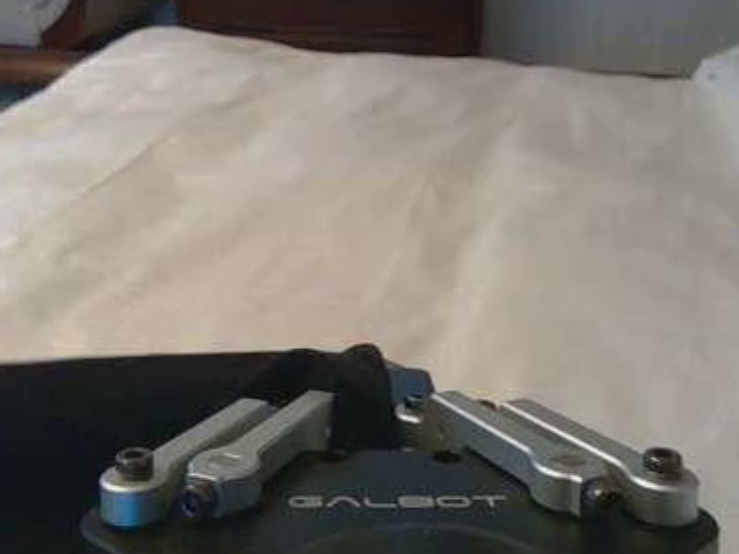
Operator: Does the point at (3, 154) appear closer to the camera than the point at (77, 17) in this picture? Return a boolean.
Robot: True
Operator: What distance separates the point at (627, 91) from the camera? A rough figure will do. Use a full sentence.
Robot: Along the camera's viewing axis, the point at (627, 91) is 1.19 meters out.
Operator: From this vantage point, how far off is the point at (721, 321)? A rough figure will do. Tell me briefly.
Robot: The point at (721, 321) sits 0.60 meters from the camera.
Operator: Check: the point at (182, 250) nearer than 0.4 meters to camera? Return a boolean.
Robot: False
